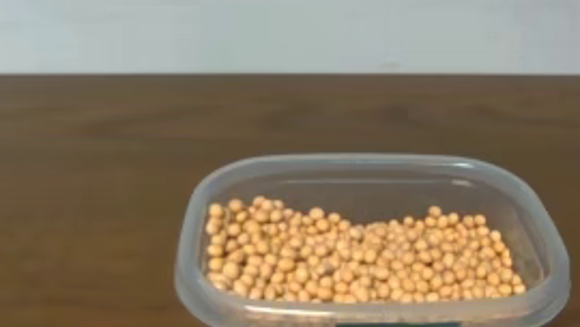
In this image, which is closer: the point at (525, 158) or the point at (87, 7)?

point at (525, 158)

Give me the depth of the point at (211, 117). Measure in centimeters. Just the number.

54.8

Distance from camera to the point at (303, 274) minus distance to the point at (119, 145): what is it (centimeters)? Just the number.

-21.5

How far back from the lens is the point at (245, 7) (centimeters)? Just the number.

59.6

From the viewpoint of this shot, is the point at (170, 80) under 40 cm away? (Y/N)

N

